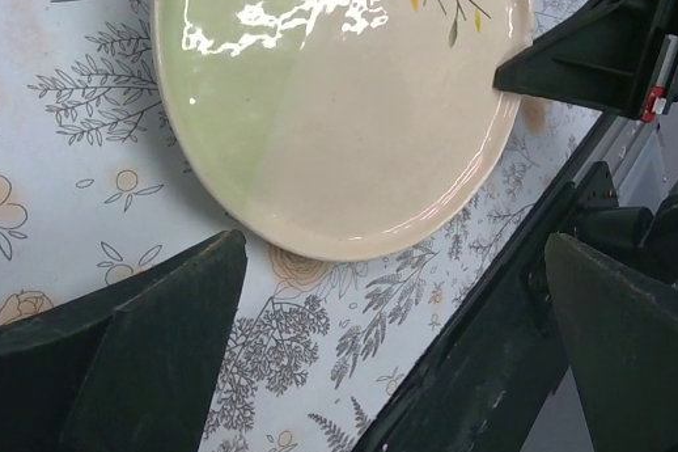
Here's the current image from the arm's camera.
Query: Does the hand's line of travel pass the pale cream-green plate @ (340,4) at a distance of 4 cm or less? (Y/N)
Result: Y
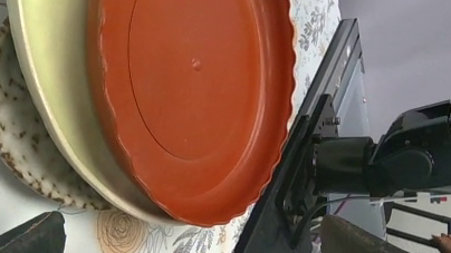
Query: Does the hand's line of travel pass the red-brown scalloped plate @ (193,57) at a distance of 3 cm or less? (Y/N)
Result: Y
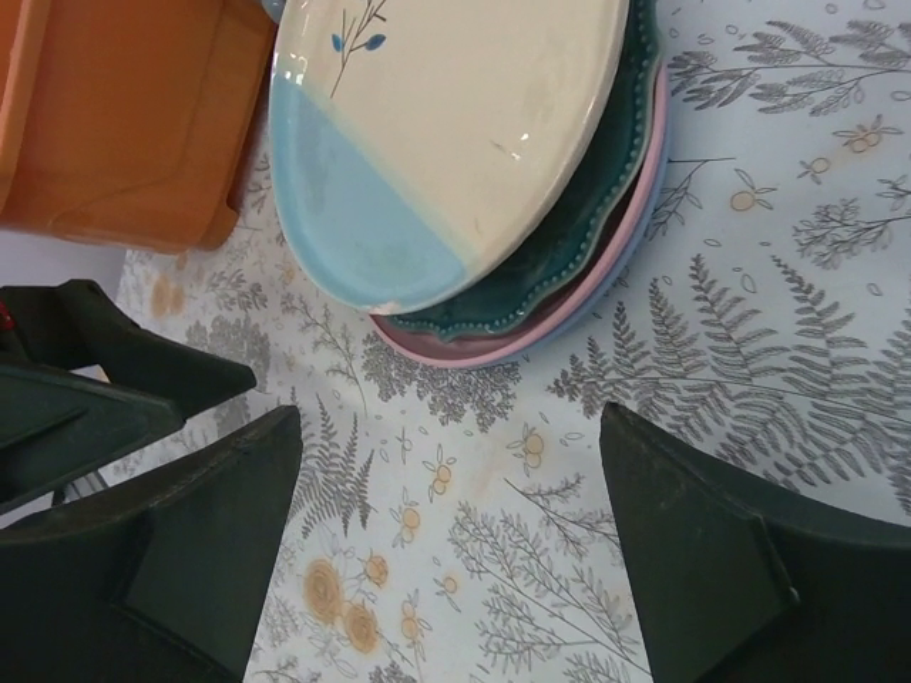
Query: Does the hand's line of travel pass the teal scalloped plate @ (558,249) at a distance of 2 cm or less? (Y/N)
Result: N
